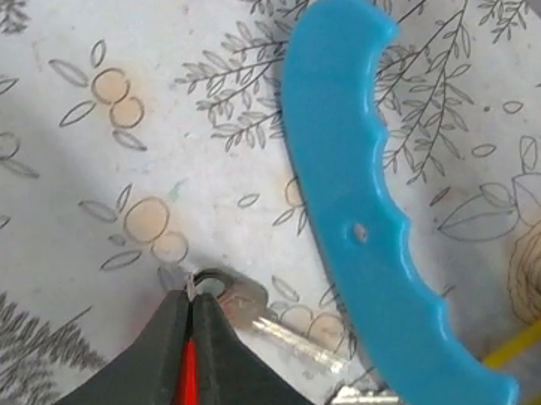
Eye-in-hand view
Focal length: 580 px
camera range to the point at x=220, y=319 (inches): 5
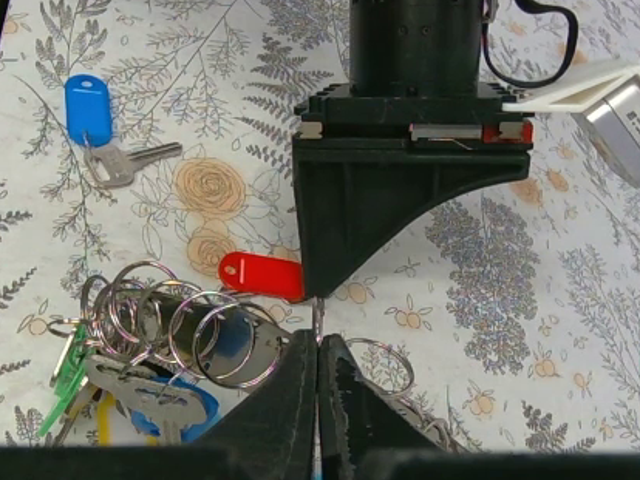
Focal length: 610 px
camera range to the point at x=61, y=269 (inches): 11
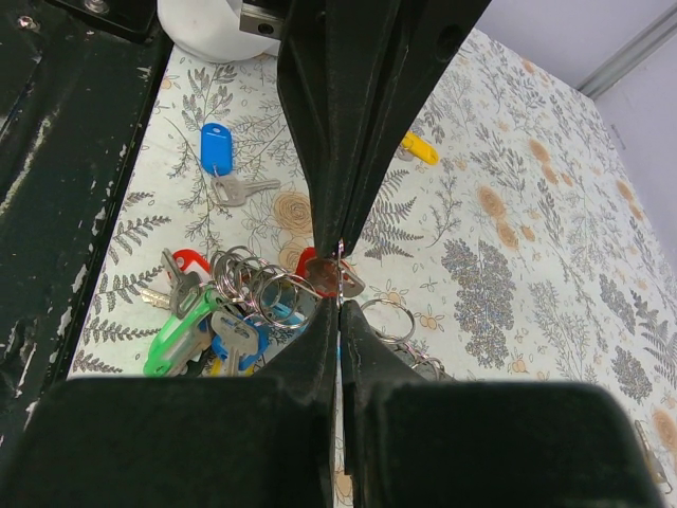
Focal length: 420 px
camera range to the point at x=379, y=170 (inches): 5
